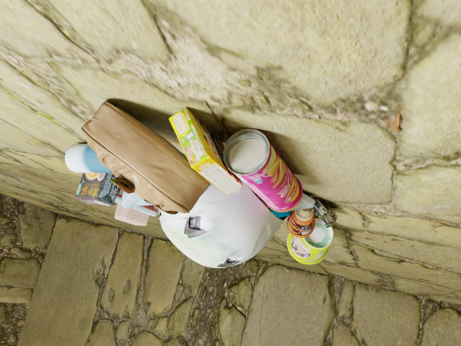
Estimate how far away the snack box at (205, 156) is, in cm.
68.3
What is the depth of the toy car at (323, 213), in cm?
98.3
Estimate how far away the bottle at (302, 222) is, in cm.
106.4
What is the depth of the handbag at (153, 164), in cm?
72.1
